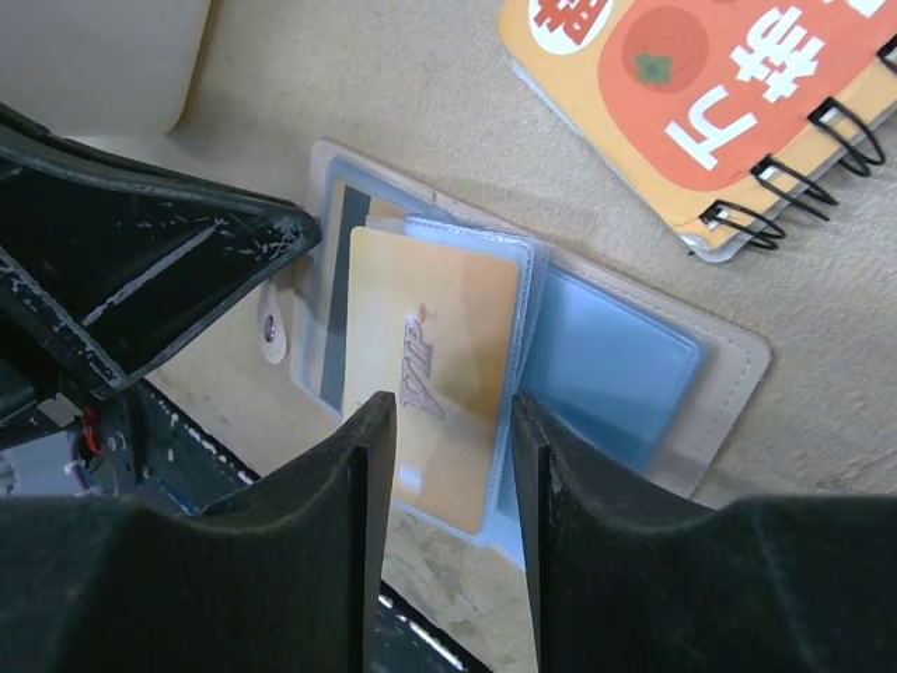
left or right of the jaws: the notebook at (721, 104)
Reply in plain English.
Relative to the gripper, the notebook at (721, 104) is on the right.

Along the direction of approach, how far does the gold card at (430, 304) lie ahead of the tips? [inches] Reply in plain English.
Only counting the approach direction, the gold card at (430, 304) is forward of the fingertip plane by 1.0 in.

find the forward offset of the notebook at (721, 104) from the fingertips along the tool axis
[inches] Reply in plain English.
To be level with the notebook at (721, 104), the gripper must still advance 0.9 in.

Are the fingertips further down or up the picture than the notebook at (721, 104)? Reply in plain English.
The fingertips are further down in the picture.

